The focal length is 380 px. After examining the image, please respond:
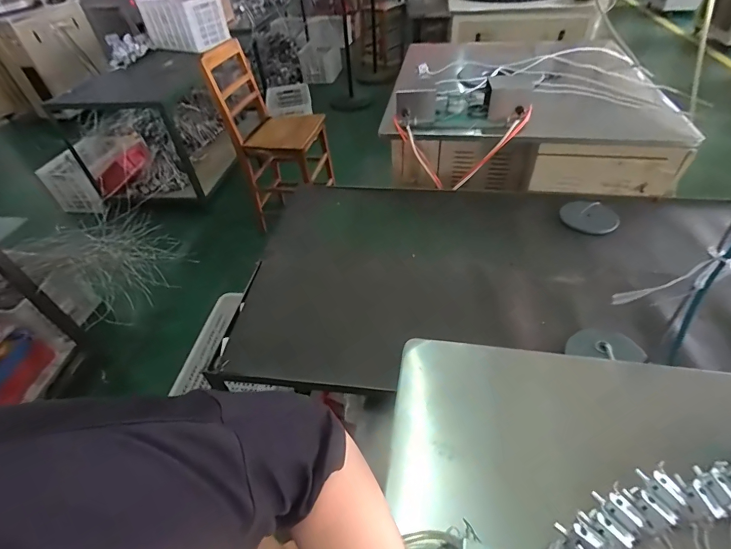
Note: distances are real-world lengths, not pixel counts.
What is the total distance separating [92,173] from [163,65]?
754mm

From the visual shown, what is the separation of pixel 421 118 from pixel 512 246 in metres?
0.500

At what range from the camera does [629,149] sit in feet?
3.506

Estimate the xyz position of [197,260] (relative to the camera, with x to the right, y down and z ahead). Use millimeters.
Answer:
(-887, -76, 2000)

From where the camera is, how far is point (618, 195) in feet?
3.798

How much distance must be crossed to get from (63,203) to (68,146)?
35.5 cm

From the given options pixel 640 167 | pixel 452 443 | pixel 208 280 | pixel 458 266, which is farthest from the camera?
pixel 208 280

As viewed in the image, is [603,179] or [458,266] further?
[603,179]

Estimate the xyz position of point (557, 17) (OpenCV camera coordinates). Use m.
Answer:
(1.042, -1.390, 2.058)

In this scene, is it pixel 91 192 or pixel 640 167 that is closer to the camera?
pixel 640 167

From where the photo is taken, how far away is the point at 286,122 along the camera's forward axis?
5.985 feet

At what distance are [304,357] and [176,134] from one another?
7.265 ft

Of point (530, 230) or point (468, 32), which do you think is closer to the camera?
point (530, 230)

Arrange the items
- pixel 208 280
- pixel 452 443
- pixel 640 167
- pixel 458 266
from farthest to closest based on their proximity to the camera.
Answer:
pixel 208 280 → pixel 640 167 → pixel 458 266 → pixel 452 443

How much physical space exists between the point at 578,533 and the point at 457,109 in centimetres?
113.1

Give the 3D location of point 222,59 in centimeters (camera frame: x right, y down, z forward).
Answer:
(-63.7, -95.9, 169.0)

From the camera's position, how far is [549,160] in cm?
114.2

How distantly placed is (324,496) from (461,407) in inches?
13.86

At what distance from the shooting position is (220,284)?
209.0 cm

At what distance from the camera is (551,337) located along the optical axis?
84.7 cm

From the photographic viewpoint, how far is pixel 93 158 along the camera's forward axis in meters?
2.231

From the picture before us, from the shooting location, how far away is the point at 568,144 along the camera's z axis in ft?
3.595

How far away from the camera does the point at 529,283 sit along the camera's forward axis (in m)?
0.932
